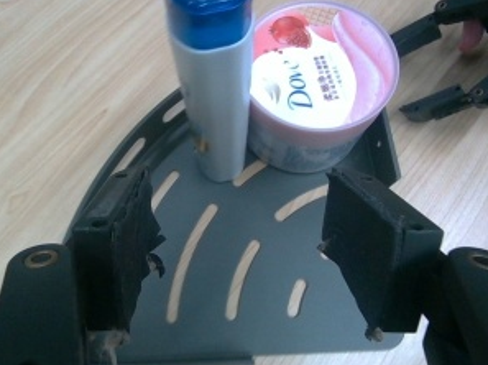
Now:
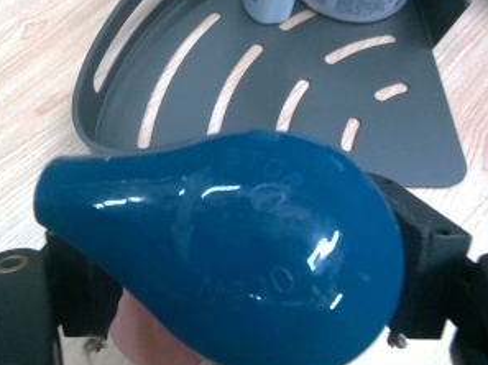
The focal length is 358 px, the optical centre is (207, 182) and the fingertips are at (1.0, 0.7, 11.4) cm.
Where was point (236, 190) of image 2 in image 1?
out of view
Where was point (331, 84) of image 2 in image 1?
[280, 243]
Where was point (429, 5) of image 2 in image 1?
[374, 153]
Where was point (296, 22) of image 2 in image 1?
[248, 176]
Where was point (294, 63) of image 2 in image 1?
[246, 222]
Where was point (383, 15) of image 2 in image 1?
[329, 166]
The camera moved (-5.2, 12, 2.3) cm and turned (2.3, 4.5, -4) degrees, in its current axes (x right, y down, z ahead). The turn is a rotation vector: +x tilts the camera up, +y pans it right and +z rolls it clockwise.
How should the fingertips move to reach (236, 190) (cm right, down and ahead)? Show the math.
Match in image 1: out of view, so can't triangulate
Estimated depth ≈ 5.7 cm
Right of the camera = (x − centre x) × depth / focal length = (236 − 207) × 5.7 / 358 = 0.5 cm
Down from the camera = (y − centre y) × depth / focal length = (190 − 182) × 5.7 / 358 = 0.1 cm
From the fingertips = (right, down, depth) − fingertips = (0.5, 0.1, 5.7) − (1.0, 0.7, 11.4) = (-0.5, -0.6, -5.7) cm
Would closing now pinch that exact spot? no
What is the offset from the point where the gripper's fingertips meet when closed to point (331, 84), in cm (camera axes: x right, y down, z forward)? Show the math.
Match in image 1: (280, 243)
Lens distortion: small
With the camera's turn undone = (280, 243) rotated by (-2.3, -4.5, 4) degrees = (247, 261)
Disparity in y = 261 − 84 = 177 px
Pixels from centre = 261 − 182 = 79 px
Depth = (focal length × move down − pixels from centre × move ahead) / disparity = (358 × 12 − 79 × 2.3) / 177 = (4296 − 181.7) / 177 = 4114.3 / 177 = 23.2 cm
Right of the camera = (x − centre x) × depth / focal length = (331 − 207) × 23.2 / 358 = 8.0 cm
Down from the camera = (y − centre y) × depth / focal length = (84 − 182) × 23.2 / 358 = -6.4 cm
From the fingertips = (right, down, depth) − fingertips = (8.0, -6.4, 23.2) − (1.0, 0.7, 11.4) = (7.0, -7.1, 11.8) cm
Would closing now pinch that exact spot? no
